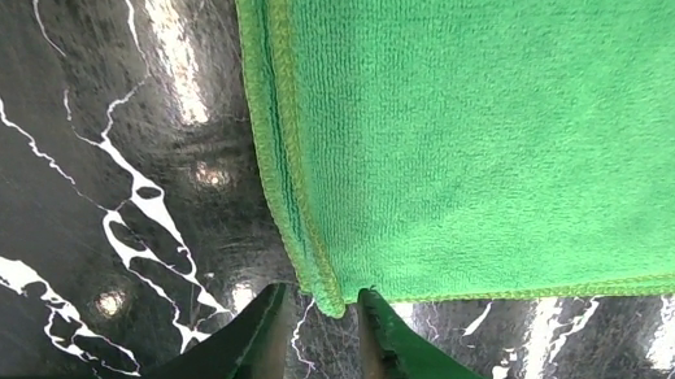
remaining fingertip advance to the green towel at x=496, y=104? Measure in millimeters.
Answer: Around 37 mm.
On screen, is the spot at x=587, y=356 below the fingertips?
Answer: Yes.
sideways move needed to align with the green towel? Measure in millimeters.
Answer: 48 mm to the right.
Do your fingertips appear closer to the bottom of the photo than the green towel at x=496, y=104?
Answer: Yes.
